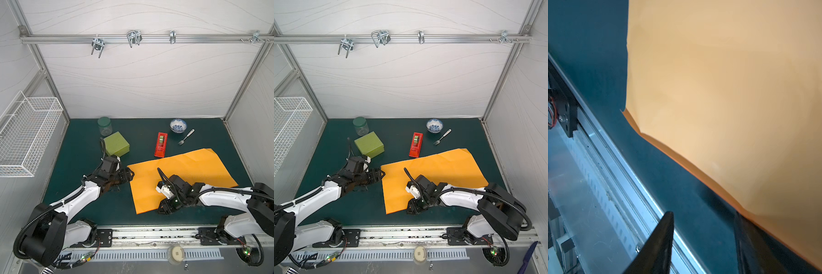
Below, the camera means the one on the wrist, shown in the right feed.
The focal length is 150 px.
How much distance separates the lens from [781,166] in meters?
0.07

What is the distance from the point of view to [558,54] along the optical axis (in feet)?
0.82

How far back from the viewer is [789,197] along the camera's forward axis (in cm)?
7.1

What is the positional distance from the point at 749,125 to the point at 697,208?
75 millimetres

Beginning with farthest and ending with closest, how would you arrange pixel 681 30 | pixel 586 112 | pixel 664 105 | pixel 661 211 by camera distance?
pixel 586 112
pixel 661 211
pixel 664 105
pixel 681 30

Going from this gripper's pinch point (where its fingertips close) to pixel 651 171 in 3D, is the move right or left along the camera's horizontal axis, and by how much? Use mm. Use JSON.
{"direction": "left", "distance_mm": 39}

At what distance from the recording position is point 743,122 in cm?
7.3

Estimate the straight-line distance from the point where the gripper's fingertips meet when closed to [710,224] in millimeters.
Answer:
22

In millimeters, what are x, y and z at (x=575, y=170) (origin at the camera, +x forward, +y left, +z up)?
(313, 203, -58)

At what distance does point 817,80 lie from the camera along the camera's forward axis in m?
0.05

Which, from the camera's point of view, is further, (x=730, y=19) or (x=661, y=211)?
(x=661, y=211)

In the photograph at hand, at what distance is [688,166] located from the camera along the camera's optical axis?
0.351 ft

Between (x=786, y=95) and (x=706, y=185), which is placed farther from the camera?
(x=706, y=185)

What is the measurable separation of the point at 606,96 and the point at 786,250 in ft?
0.65

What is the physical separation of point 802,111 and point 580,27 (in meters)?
0.23

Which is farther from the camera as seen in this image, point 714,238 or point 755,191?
point 714,238

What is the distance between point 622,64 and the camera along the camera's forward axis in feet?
0.45

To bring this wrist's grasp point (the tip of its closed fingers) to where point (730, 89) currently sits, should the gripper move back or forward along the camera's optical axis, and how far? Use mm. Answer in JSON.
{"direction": "back", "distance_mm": 24}

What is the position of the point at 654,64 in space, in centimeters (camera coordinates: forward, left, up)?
(9.8, 1.9, 4.3)

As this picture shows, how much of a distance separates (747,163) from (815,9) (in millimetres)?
65

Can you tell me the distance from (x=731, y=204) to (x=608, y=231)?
0.25 meters

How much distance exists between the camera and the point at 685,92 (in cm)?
8.7

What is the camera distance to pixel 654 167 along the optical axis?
0.465 ft

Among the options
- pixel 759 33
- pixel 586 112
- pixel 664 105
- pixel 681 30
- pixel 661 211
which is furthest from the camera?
pixel 586 112

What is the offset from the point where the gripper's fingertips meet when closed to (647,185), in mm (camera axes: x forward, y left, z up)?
(63, 45, 3)

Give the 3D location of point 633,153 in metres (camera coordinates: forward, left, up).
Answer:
(0.163, 0.051, -0.015)
